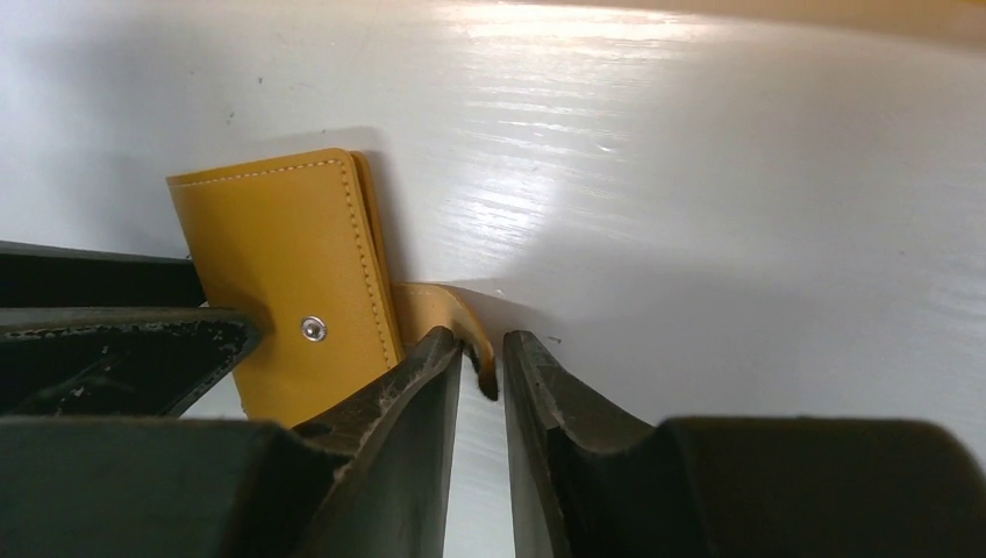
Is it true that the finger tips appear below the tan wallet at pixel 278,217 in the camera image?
Yes.

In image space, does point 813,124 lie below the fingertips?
No.

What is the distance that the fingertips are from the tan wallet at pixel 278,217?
The gap from the gripper tips to the tan wallet at pixel 278,217 is around 7.1cm.

